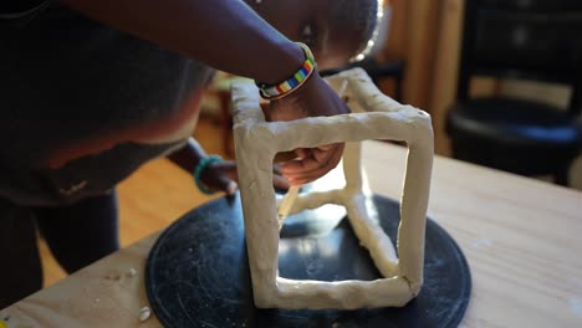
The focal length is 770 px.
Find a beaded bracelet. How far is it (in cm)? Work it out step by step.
Pixel: (291, 81)
Endpoints: (264, 98), (314, 59)
Apparent size = √((314 - 264)² + (98 - 59)²) = 63 px
Actual size ≈ 6.8 cm
Depth = focal length × actual size / apparent size = 770 × 6.8 / 63 = 83.1 cm
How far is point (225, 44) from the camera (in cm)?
76.4
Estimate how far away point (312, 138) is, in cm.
84.4
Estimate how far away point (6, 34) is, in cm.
90.9
